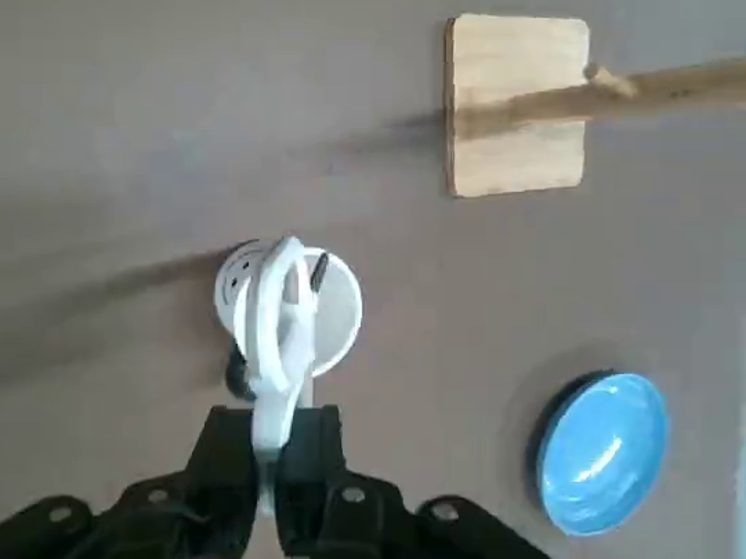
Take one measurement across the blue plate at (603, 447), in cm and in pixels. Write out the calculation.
Actual span ≈ 20.0 cm
Edges: (567, 533), (636, 374)
Apparent span = √((636 - 567)² + (533 - 374)²) = 173 px
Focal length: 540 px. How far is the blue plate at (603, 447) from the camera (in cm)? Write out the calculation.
Depth = focal length × actual span / apparent span = 540 × 20.0 / 173 = 62.4 cm
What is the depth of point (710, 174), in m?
0.636
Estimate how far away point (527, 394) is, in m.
0.581
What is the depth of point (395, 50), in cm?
45.6
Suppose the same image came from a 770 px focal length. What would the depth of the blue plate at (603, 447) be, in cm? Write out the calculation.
Depth = focal length × actual span / apparent span = 770 × 20.0 / 173 = 89.0 cm
